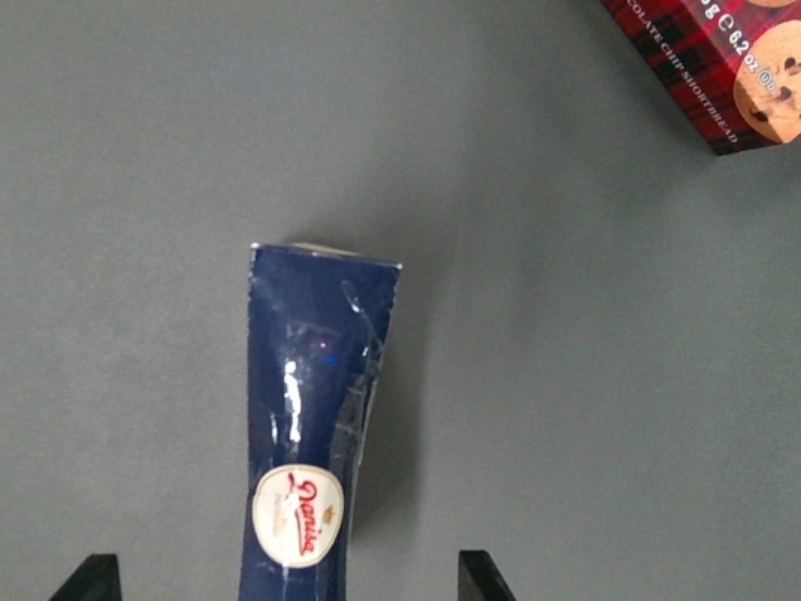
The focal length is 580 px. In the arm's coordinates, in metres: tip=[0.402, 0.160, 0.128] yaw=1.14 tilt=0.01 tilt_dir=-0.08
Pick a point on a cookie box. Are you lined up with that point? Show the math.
Cookie box: pixel (727, 59)
Going straight down, the gripper lands at: (284, 552)
Gap right in the image ≈ 0.173 m
Gap up in the image ≈ 0.158 m
Image right, in the arm's axes = (cos(yaw), sin(yaw)) = (cos(1.14), sin(1.14)) = (0.418, 0.909)
Image up, in the arm's axes = (-sin(yaw), cos(yaw)) = (-0.909, 0.418)
Move = gap right * image right + gap up * image up = 0.173 * (0.418, 0.909) + 0.158 * (-0.909, 0.418) = (-0.071, 0.223) m
New position = tip + move = (0.402, 0.160) + (-0.071, 0.223) = (0.331, 0.383) m
Distance to move = sqrt((-0.071)^2 + 0.223^2) = 0.234 m
Lined up (within 0.02 m)? 0.234 >= 0.02, so no
